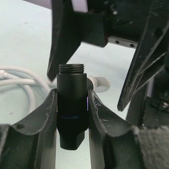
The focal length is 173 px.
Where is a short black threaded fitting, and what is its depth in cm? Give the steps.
Location: (72, 108)
Endpoints: (72, 64), (72, 150)
Size in pixels = 150 - 64 = 86 px
Physical size ≈ 6.6 cm
Distance = focal length × physical size / size in pixels = 173 × 6.6 / 86 = 13.3 cm
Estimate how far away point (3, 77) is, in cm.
46.2
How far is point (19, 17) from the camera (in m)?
0.723
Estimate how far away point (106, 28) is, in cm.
22.6
